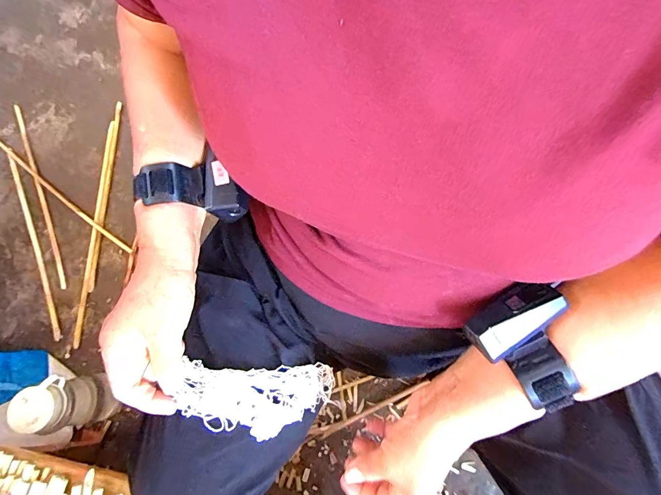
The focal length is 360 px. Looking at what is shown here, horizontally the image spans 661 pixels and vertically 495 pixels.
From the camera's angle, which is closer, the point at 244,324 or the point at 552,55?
the point at 552,55

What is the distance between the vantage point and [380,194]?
0.197m

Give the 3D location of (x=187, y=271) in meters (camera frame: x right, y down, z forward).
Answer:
(-0.118, 0.020, 0.296)

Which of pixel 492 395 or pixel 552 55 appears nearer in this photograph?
pixel 552 55

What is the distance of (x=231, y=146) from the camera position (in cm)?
22.8

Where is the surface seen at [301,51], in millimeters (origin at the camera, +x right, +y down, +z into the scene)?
(-13, -92, 170)

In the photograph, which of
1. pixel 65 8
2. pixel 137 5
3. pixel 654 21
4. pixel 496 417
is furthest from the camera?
pixel 65 8

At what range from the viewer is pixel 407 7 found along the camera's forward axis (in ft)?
0.458

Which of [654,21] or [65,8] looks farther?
[65,8]

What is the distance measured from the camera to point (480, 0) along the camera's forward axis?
129 mm

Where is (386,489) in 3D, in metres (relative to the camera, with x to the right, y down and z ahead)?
(0.049, 0.213, 0.318)

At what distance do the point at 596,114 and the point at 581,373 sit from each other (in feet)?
0.635

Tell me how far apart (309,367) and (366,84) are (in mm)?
291

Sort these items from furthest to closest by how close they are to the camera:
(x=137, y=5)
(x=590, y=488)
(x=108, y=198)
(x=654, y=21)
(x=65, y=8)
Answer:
(x=65, y=8), (x=108, y=198), (x=590, y=488), (x=137, y=5), (x=654, y=21)

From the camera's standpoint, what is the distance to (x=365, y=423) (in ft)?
2.142

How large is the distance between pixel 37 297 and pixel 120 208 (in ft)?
0.782

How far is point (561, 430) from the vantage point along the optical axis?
0.322m

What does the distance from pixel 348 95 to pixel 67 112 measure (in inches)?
37.49

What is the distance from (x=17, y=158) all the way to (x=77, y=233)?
0.235m

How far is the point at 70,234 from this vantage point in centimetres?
77.1

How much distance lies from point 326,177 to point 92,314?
2.392ft

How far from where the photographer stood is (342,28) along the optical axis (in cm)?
15.7

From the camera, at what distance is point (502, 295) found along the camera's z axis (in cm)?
26.5
